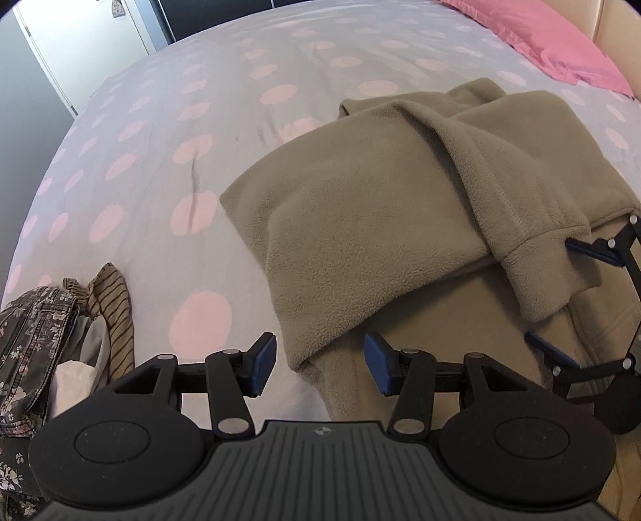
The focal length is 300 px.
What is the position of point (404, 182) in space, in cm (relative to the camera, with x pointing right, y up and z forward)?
(6.5, 7.0, 23.1)

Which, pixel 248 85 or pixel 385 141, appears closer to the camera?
pixel 385 141

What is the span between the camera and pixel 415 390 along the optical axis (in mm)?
76

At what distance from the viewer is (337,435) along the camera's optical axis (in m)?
0.058

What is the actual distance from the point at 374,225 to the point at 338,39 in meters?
0.663

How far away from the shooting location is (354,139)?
0.254m

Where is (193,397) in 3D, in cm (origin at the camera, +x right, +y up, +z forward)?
(-11.7, -11.5, 23.3)

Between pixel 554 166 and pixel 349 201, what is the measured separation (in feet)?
0.806

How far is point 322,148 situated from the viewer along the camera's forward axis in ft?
0.845

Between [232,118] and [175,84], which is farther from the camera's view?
[175,84]

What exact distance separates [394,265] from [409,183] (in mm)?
78

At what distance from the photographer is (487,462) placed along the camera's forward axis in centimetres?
4.4

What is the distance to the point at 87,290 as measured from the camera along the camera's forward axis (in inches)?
11.98

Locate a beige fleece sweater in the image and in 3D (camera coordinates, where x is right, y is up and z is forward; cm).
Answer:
(381, 192), at (4.4, 5.9, 22.4)

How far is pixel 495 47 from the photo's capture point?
1.813 feet

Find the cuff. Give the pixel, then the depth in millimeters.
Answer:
(537, 256), 183 millimeters

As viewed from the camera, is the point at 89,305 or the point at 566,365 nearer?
the point at 566,365

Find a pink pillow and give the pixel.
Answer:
(561, 43)

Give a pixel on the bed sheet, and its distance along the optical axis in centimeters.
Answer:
(200,120), 46.2 centimeters

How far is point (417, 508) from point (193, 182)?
16.62 inches

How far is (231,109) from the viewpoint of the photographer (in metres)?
0.461
